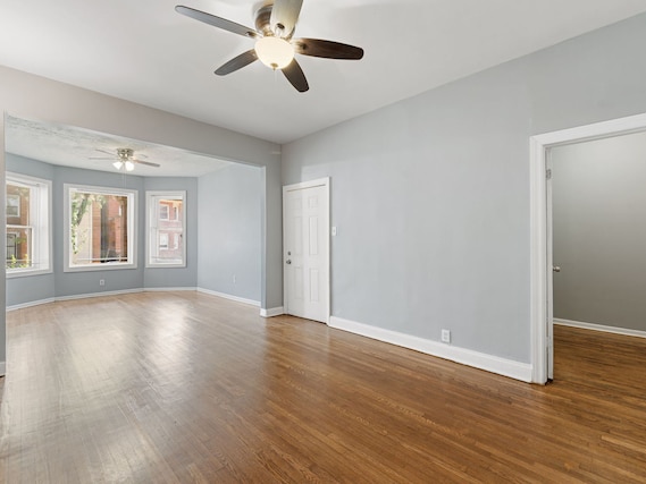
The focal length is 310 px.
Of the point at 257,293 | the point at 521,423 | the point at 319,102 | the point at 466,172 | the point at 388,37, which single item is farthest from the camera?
the point at 257,293

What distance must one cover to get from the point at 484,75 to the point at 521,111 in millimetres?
541

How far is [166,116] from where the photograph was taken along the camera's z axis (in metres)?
4.00

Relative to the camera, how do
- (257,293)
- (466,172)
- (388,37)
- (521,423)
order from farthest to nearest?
(257,293), (466,172), (388,37), (521,423)

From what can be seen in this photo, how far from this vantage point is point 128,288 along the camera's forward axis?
24.7 feet

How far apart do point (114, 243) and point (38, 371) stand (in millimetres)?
5091

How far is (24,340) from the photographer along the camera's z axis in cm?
395

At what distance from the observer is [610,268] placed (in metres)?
3.90

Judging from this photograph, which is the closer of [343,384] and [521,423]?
[521,423]

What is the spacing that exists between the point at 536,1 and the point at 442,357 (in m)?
3.06

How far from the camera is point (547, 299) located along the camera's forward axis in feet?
8.60

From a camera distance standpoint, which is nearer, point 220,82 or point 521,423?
point 521,423

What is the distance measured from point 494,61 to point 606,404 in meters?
2.95

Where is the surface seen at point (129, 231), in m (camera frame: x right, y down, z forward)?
(-4.56, -0.24, 7.65)

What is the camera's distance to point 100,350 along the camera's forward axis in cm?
355

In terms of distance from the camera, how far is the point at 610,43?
7.45ft

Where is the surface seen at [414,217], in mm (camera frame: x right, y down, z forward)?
(1040, -280, 3481)

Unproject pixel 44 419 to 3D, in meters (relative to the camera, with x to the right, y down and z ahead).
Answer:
(-1.89, 1.21, 2.21)

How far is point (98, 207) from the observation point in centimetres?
726

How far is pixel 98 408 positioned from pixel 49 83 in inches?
122

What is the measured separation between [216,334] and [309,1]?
146 inches

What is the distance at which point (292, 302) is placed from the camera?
5198 millimetres

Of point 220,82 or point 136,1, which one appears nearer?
point 136,1
